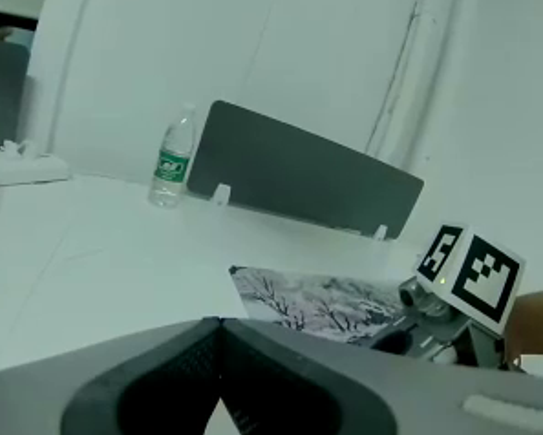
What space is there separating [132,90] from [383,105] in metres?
0.826

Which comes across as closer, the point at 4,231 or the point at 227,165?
the point at 4,231

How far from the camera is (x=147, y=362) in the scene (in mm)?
69

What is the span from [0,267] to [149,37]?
0.618 meters

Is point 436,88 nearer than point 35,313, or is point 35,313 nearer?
point 35,313

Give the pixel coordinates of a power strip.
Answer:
(22, 165)

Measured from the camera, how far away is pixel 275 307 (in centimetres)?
39.3

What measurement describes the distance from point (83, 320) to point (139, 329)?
0.058m

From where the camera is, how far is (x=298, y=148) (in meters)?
0.717

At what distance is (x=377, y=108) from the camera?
92.3 centimetres

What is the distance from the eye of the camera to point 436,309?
219 millimetres

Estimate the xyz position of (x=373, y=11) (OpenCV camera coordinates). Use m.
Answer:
(0.367, -0.663, 0.764)

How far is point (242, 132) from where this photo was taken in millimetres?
639

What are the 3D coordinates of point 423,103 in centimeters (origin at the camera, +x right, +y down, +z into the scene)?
(61.0, -43.0, 99.2)

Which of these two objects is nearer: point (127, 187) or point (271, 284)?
point (271, 284)

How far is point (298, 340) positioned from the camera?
9.4cm

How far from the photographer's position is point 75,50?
490 mm

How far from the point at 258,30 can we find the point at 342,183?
502 mm
